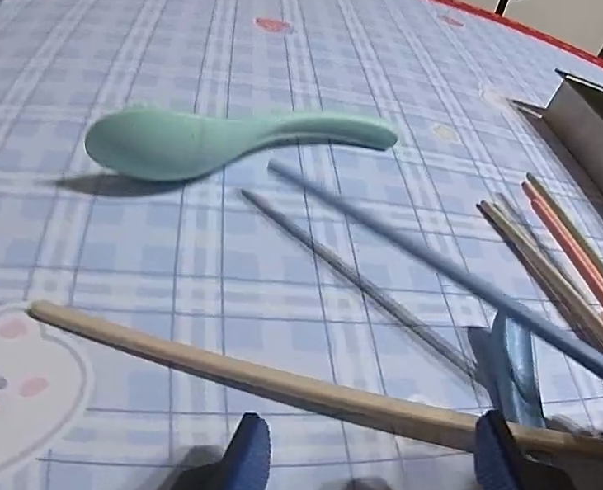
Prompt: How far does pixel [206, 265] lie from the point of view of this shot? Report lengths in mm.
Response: I'd estimate 177mm.

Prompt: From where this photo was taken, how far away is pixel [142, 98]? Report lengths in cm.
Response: It's roughly 23.9cm from the lens.

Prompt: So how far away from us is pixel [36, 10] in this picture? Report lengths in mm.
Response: It's about 290mm away.

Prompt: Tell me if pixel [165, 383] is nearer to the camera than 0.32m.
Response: yes

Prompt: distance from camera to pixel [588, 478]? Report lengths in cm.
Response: The camera is 14.7cm from pixel [588, 478].

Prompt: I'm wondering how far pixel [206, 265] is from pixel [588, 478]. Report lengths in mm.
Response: I get 158mm.

